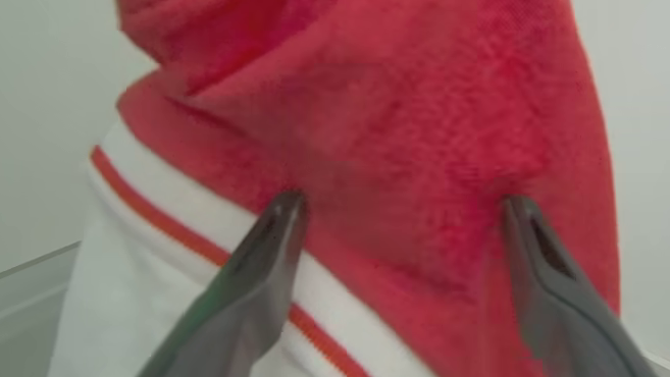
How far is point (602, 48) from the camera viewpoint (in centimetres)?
58.0

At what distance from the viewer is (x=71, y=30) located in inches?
22.52

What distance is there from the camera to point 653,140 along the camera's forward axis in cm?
56.8

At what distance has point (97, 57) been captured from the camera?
58.0 cm

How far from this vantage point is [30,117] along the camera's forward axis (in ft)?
2.001

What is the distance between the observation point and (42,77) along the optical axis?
1.959 feet

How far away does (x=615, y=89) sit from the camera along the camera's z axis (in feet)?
1.912

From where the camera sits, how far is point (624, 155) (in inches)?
23.56
